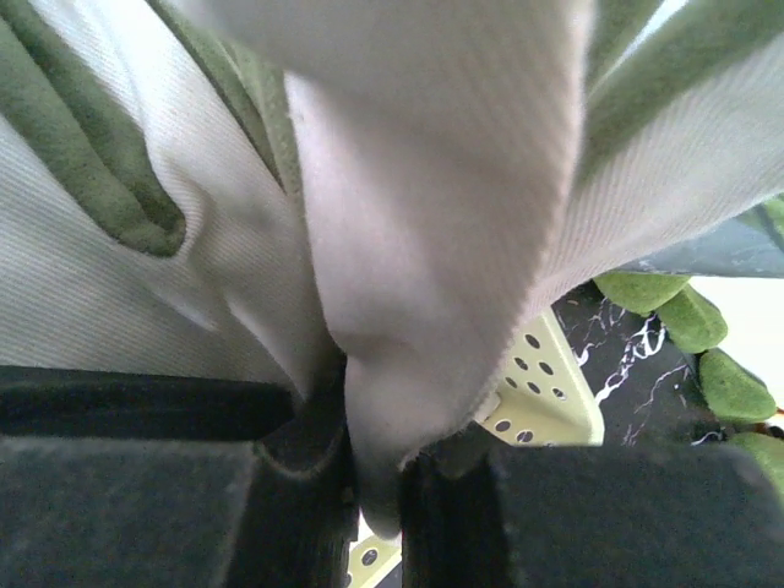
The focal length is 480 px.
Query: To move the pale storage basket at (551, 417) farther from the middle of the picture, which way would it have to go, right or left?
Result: Right.
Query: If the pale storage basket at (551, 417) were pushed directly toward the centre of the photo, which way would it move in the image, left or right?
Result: Left.
